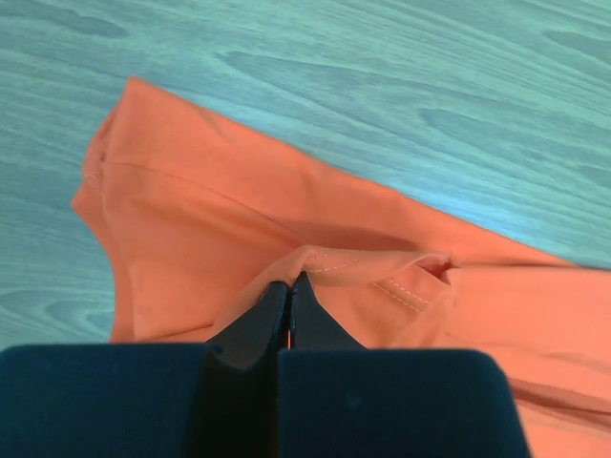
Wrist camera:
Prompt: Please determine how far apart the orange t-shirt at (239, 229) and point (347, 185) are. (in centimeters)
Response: 6.8 cm

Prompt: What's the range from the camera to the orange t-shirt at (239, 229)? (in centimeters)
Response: 21.6 cm

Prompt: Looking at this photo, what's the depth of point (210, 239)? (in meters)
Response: 0.215 m

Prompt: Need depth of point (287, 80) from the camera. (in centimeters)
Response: 21.5 cm

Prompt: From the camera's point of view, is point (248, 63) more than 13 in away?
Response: No

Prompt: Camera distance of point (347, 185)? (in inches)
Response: 8.8 in

